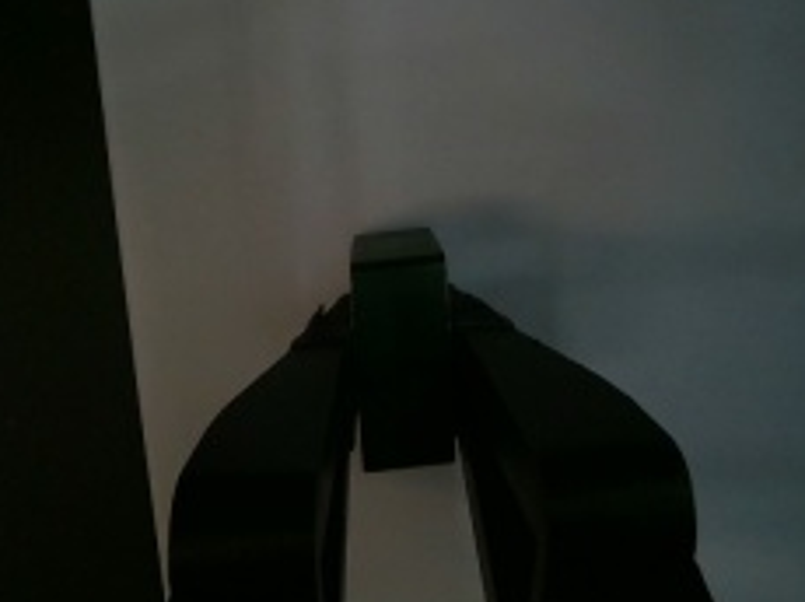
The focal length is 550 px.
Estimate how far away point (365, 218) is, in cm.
14.8
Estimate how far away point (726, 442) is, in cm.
14.8
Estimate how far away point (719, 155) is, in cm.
13.8
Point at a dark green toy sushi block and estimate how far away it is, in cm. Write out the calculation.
Position in the image: (400, 299)
Opposite edges: (355, 351), (450, 348)
Size in pixels = sqrt((450 - 355)^2 + (351 - 348)^2) = 95 px
Physical size: about 2.0 cm
Depth = focal length * physical size / size in pixels = 550 * 2.0 / 95 = 11.6 cm
